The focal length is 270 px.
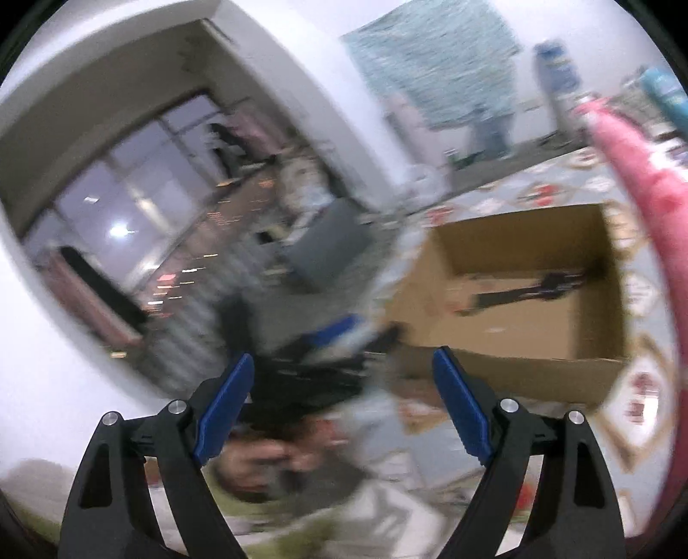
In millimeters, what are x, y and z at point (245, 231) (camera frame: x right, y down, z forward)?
(-1010, -552, 2629)

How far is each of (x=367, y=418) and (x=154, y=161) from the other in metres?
3.066

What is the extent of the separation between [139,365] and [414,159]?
3138 millimetres

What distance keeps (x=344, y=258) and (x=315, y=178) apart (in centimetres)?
74.2

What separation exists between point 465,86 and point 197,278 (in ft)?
9.506

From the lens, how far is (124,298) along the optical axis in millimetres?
1455

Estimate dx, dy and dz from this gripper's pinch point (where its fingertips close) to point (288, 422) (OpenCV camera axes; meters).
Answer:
(-0.039, 0.064, 0.041)

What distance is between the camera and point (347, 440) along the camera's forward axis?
35.8 centimetres

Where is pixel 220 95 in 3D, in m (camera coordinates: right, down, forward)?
(-1.428, -2.239, 2.309)

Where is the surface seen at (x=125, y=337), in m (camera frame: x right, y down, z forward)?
(-1.461, 0.360, 1.329)

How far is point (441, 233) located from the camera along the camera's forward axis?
1.360 ft

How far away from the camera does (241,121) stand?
6.861ft

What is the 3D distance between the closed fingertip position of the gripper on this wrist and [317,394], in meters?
0.052

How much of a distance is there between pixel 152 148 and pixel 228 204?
1.176 meters

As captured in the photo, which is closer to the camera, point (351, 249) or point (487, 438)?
point (487, 438)

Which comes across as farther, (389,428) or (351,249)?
(351,249)

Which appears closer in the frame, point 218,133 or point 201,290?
point 218,133

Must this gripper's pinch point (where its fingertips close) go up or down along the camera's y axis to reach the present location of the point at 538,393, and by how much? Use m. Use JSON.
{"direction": "down", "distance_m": 0.082}

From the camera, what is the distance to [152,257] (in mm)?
2095

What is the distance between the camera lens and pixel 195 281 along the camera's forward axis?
7.563 ft

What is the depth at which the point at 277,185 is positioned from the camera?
2834 mm

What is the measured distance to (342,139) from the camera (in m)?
1.768

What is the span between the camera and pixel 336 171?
2022 mm

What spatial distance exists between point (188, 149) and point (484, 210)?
3.004 m

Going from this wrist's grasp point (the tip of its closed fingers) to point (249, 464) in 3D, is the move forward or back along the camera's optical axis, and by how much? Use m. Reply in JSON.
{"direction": "forward", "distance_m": 0.058}

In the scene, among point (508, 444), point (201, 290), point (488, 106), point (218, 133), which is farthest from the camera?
point (201, 290)

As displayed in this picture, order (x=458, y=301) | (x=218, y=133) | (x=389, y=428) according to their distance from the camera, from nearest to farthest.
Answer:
(x=389, y=428), (x=458, y=301), (x=218, y=133)
